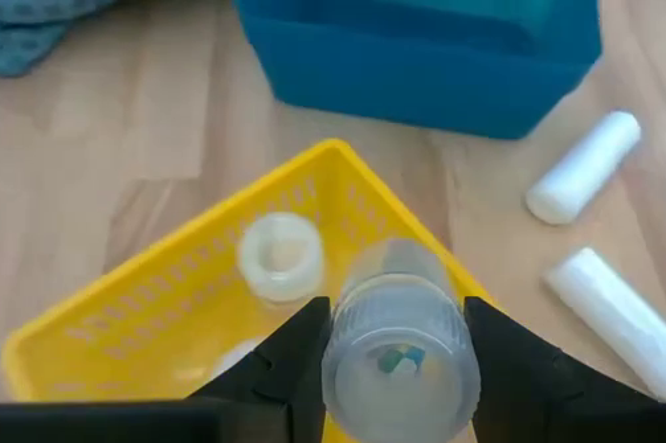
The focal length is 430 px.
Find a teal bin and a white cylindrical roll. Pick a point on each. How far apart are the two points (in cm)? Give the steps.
Teal bin: pixel (454, 65), depth ≈ 21.2 cm
White cylindrical roll: pixel (595, 291), depth ≈ 20.5 cm
Gap in the image plane ≈ 12.9 cm
Depth gap = 21.2 − 20.5 = 0.7 cm
Total distance = √(gap in the image plane² + depth gap²) = √(12.9² + 0.7²) = 12.9 cm
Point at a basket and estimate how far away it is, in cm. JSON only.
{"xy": [127, 344], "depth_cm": 19.3}
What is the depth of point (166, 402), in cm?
3.6
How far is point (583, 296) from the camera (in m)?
0.207
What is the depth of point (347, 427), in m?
0.086
